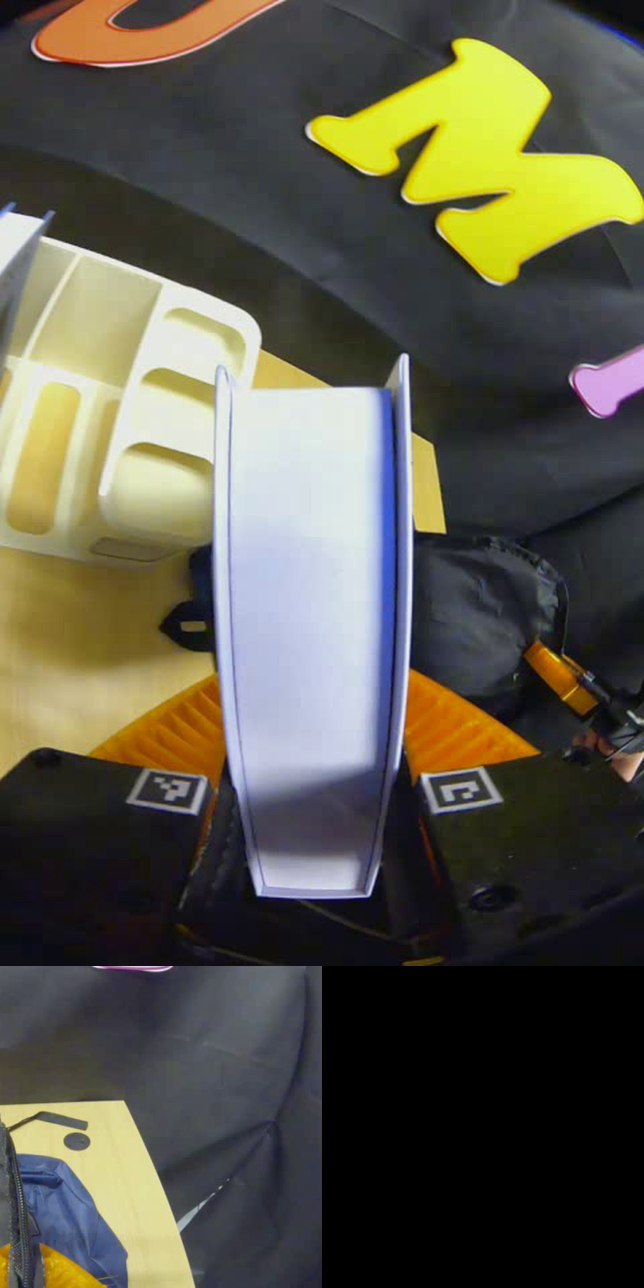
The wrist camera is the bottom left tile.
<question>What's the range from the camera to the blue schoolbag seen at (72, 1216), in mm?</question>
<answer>369</answer>
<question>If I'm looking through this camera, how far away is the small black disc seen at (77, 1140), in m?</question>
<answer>0.574</answer>
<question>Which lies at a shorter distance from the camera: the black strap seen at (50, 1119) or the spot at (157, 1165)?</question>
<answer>black strap seen at (50, 1119)</answer>
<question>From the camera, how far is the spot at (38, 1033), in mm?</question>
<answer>500</answer>
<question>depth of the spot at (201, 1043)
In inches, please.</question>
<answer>24.2</answer>
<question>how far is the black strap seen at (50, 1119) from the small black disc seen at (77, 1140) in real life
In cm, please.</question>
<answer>9.8</answer>
